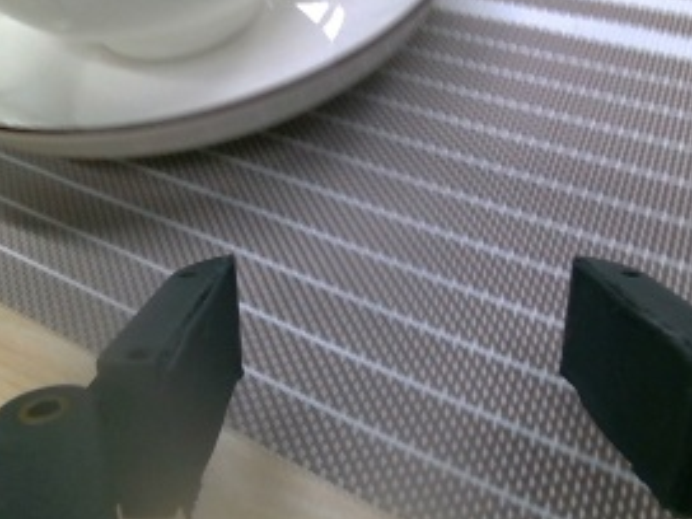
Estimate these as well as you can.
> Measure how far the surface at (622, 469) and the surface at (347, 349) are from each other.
5.9 cm
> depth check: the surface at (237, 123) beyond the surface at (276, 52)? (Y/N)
N
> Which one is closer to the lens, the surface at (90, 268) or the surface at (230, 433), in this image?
the surface at (230, 433)
